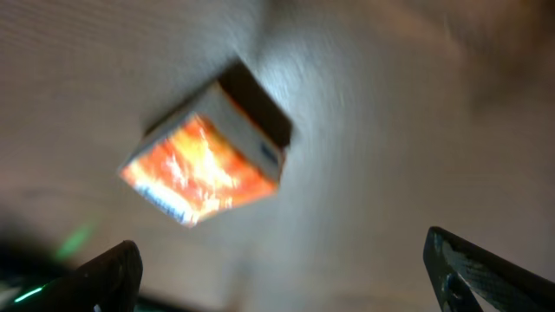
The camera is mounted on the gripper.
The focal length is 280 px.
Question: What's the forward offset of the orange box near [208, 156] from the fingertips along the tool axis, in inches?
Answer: The gripper's remaining advance to be level with the orange box near [208, 156] is 1.5 in.

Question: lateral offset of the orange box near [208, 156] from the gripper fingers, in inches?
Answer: The lateral move that lines the hand up with the orange box near [208, 156] is 1.1 in to the left.

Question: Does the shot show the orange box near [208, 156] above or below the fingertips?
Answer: In the shot, the orange box near [208, 156] is above the fingertips.

